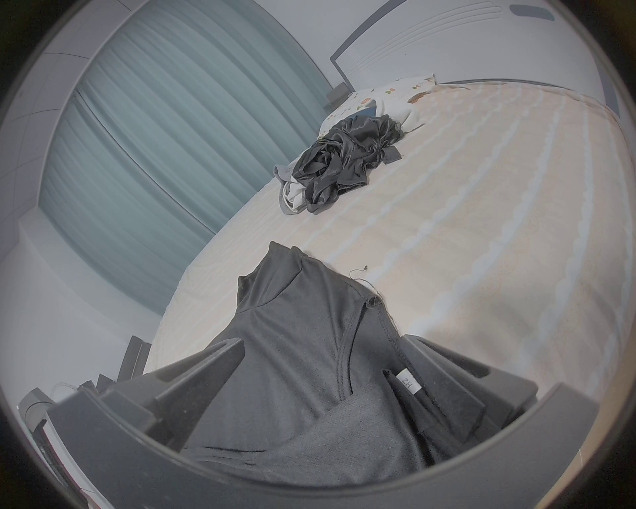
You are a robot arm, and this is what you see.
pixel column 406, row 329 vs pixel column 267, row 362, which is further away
pixel column 267, row 362

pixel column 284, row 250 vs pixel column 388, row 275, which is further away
pixel column 284, row 250

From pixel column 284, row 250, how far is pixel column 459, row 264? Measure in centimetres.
28.7

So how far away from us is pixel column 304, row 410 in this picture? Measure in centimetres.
13.3

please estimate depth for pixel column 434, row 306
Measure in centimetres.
13.3

